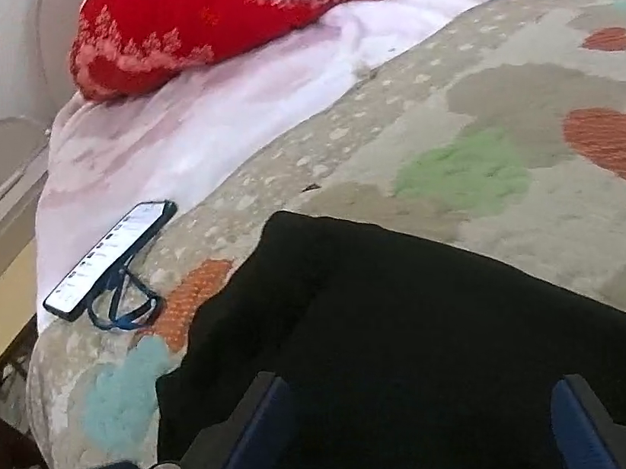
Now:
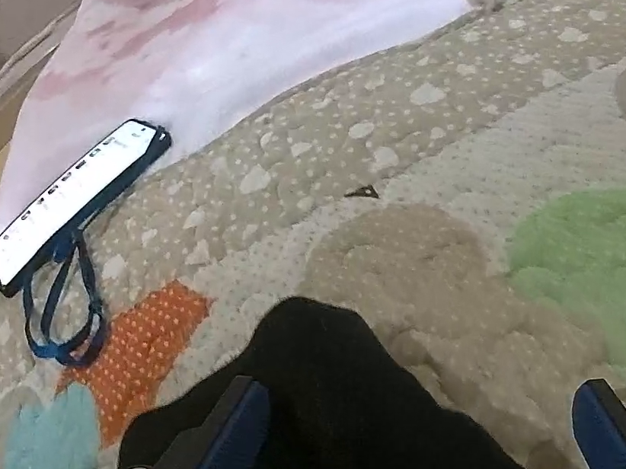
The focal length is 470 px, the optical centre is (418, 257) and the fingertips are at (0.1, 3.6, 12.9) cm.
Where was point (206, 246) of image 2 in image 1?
[223, 238]
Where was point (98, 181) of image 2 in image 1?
[128, 241]
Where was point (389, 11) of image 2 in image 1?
[308, 96]
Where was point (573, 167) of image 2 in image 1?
[422, 142]
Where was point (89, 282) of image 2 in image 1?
[141, 287]
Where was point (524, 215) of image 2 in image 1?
[398, 169]
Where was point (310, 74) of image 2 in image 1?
[265, 143]
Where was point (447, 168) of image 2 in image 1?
[355, 163]
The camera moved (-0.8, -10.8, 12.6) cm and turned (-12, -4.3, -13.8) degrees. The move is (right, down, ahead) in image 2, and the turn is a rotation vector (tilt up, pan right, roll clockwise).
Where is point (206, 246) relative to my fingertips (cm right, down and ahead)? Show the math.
Match in image 1: (223, 238)
Lens distortion: significant, but it mostly cancels in the depth
With the camera's turn undone = (223, 238) rotated by (12, 4.3, 13.8) degrees = (278, 97)
Parallax in y = 97 - 246 = -149 px
Pixels from centre = 97 - 257 = -160 px
Depth = (focal length * move down - pixels from centre * move ahead) / parallax = (470 * (-10.8) - (-160) * 12.6) / (-149) = (-5076 - (-2016)) / (-149) = -3060 / (-149) = 20.5 cm
Right of the camera: about -10.0 cm
Down from the camera: about -0.5 cm
From the fingertips = (right, down, depth) - fingertips = (-10.0, -0.5, 20.5) - (0.1, 3.6, 12.9) = (-10.1, -4.1, 7.6) cm
Between the fingers? no
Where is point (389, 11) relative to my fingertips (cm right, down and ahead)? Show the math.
Match in image 1: (308, 96)
Lens distortion: too large to triangulate
Estimated depth: about 29.3 cm
Right of the camera: about -2.0 cm
Down from the camera: about -17.0 cm
From the fingertips = (right, down, depth) - fingertips = (-2.0, -17.0, 29.3) - (0.1, 3.6, 12.9) = (-2.1, -20.6, 16.4) cm
Between the fingers? no
